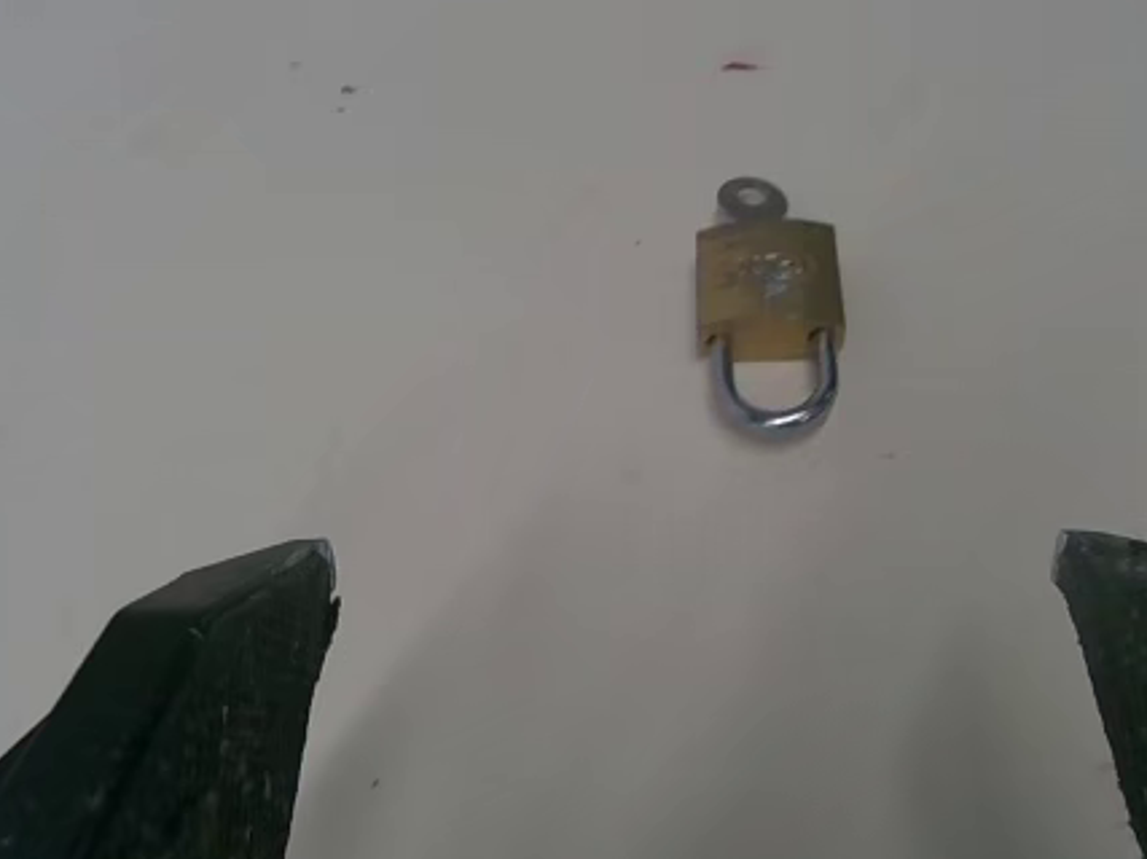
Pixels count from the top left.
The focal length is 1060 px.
How wide do my fingers need to spread to hold the brass padlock?
2.3 cm.

Depth of the brass padlock from the viewer?
17.1 cm.

